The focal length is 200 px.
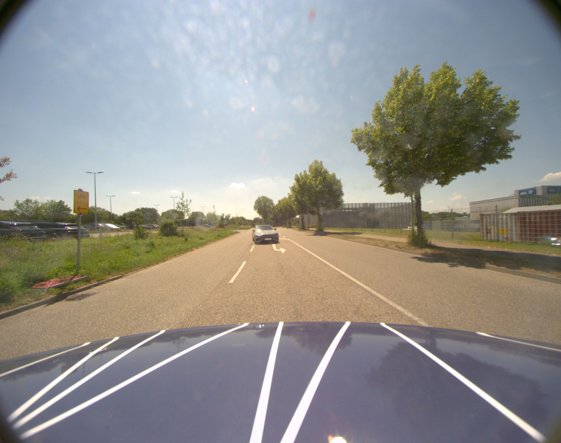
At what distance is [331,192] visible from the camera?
23062mm

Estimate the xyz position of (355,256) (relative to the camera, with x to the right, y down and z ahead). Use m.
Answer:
(3.35, 1.49, 8.93)

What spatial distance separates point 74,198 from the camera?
17.6 ft

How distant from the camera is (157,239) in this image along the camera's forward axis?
51.9 feet

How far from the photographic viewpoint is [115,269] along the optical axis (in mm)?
6648

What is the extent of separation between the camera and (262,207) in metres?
65.8

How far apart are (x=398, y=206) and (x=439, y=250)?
214 feet

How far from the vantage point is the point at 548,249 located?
345 inches

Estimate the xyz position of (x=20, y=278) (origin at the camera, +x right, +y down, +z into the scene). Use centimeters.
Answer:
(-619, 129, 467)

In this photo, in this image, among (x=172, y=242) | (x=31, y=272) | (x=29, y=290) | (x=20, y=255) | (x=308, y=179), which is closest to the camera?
(x=29, y=290)

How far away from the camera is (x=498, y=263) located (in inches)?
244

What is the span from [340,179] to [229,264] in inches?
780

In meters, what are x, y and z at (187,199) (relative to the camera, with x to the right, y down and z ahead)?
(-10.26, -2.63, 21.39)

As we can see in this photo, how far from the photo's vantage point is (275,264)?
8000 millimetres

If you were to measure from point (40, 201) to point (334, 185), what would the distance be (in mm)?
78052

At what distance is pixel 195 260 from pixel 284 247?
5.57 m

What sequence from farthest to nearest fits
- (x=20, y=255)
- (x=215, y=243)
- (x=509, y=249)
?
(x=215, y=243)
(x=509, y=249)
(x=20, y=255)

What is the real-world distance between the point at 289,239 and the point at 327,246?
6.80 metres

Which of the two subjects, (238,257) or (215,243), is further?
(215,243)

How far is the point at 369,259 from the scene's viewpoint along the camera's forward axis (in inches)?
314

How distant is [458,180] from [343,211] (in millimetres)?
55972

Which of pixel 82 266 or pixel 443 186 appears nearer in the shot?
pixel 82 266

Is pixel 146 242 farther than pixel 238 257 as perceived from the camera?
Yes
